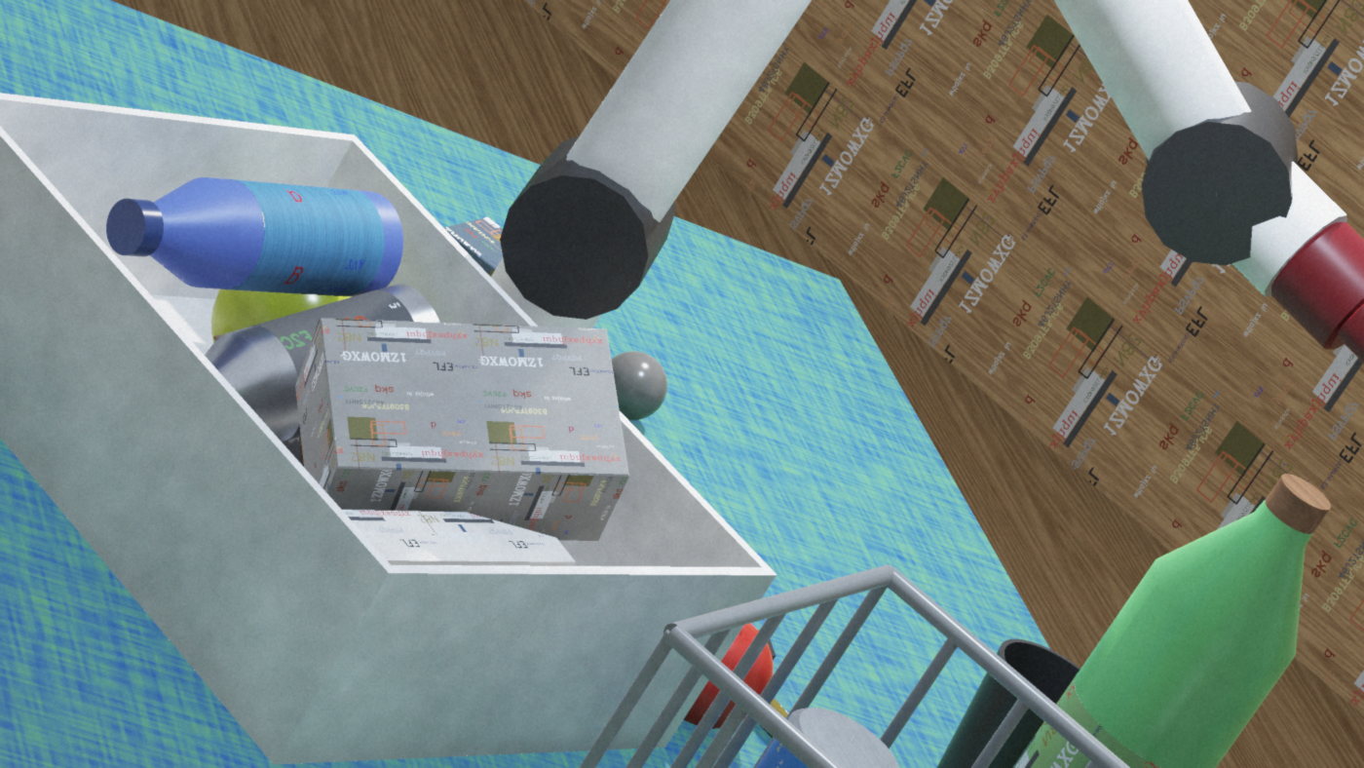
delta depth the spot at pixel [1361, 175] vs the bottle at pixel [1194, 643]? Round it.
Approximately 11 feet.
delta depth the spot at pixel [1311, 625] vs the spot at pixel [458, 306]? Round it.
Approximately 10 feet.
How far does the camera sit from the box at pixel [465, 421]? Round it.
Approximately 7 feet.
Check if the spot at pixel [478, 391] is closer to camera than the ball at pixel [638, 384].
Yes.
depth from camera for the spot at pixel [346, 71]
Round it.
Approximately 18 feet.
